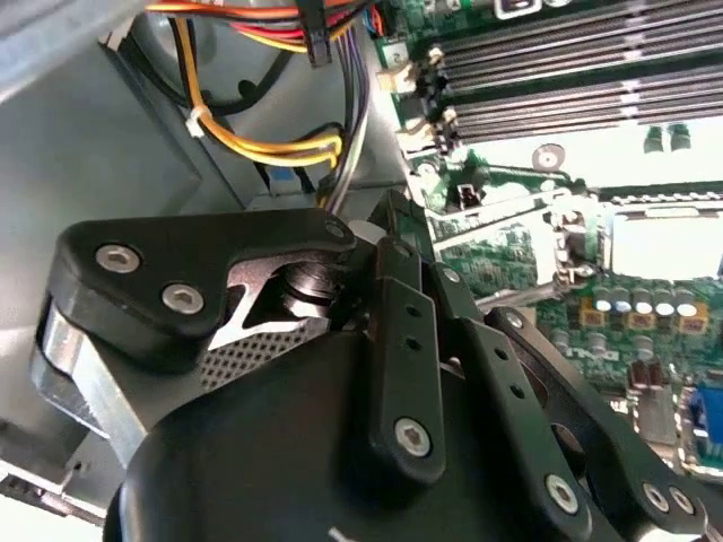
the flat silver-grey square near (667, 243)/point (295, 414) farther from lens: the flat silver-grey square near (667, 243)
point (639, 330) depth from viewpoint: 20.5 centimeters
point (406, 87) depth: 13.2 centimeters
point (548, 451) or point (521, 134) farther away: point (521, 134)
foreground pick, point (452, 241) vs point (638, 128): point (638, 128)
